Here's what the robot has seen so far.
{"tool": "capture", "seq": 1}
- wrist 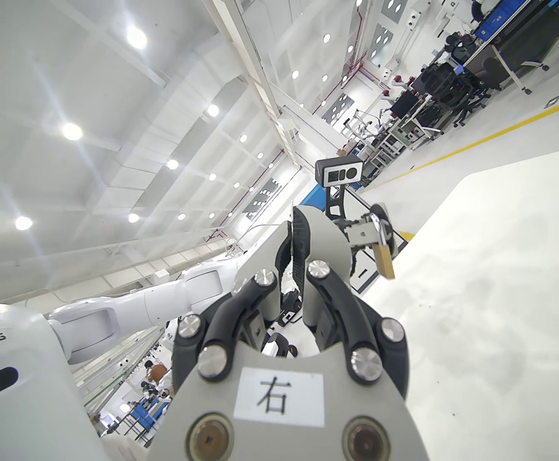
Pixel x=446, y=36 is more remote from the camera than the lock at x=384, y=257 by 2.96 m.
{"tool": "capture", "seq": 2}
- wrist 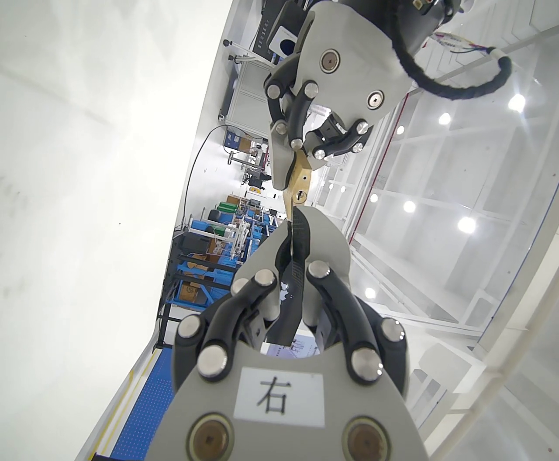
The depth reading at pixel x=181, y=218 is 2.61 m.
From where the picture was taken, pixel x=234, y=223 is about 4.22 m away.
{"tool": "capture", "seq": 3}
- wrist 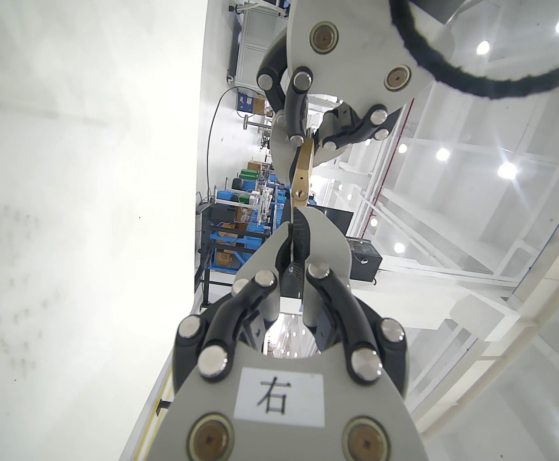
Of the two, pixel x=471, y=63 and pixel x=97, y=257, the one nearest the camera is pixel x=97, y=257.
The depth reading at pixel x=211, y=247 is 2.70 m.
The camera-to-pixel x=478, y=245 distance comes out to 2.78 m.
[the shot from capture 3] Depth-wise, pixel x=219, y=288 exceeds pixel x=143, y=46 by 3.10 m.
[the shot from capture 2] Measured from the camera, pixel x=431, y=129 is 3.75 m away.
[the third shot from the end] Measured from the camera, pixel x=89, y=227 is 3.17 m away.
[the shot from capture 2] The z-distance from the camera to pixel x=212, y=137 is 2.88 m.
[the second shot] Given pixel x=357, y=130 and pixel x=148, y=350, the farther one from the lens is pixel x=148, y=350.
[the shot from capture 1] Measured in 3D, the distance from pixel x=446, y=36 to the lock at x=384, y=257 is 5.04 m.
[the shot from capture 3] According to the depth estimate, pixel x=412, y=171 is 4.13 m from the camera.
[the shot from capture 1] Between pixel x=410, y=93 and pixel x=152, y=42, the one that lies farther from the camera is pixel x=410, y=93.
